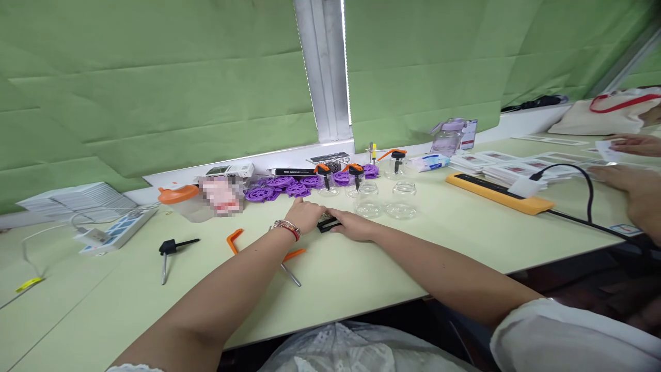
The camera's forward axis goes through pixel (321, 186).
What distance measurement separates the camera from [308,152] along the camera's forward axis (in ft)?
2.255

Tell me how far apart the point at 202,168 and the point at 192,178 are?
0.194 feet

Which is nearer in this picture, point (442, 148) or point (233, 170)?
point (233, 170)

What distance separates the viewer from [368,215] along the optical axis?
1.451ft

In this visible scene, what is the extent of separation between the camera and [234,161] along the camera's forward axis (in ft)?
2.099

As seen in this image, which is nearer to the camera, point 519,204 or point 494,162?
point 519,204

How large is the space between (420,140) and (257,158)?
0.734 meters

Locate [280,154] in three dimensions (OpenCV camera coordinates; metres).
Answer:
(-0.166, -0.173, 0.676)

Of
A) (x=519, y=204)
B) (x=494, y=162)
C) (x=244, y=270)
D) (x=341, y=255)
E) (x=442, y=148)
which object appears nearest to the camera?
(x=244, y=270)

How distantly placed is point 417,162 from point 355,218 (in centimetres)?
44.8

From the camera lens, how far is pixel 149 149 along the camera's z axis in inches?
20.44

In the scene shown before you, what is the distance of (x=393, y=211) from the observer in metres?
0.428

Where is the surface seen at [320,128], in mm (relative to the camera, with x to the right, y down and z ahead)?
(-2, -319, 694)

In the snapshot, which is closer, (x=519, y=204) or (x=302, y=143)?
(x=519, y=204)

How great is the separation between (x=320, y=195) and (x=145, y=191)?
0.694 metres

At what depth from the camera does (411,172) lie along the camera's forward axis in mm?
618

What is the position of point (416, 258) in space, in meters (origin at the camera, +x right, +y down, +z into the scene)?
(0.146, 0.147, 0.252)

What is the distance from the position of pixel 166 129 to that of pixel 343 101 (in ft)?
1.999

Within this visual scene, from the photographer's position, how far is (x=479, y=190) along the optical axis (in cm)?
44.2

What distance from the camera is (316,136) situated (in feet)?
2.146

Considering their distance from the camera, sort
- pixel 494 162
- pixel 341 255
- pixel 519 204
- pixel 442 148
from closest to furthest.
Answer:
1. pixel 341 255
2. pixel 519 204
3. pixel 494 162
4. pixel 442 148

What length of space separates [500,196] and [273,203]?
0.628 meters

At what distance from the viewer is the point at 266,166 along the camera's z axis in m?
0.676
